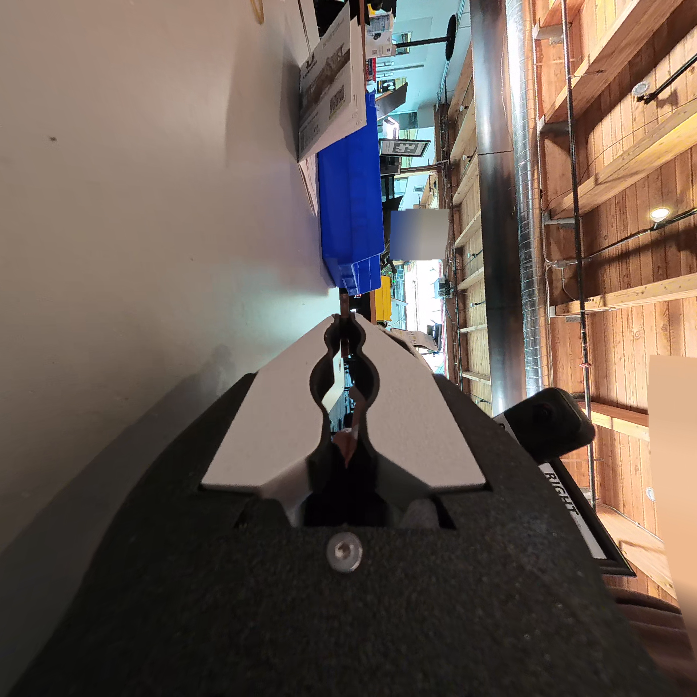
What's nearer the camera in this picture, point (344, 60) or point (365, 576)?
Point (365, 576)
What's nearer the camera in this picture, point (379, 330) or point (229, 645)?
Point (229, 645)
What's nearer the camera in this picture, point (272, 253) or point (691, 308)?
Point (272, 253)
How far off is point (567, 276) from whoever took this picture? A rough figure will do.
383 cm
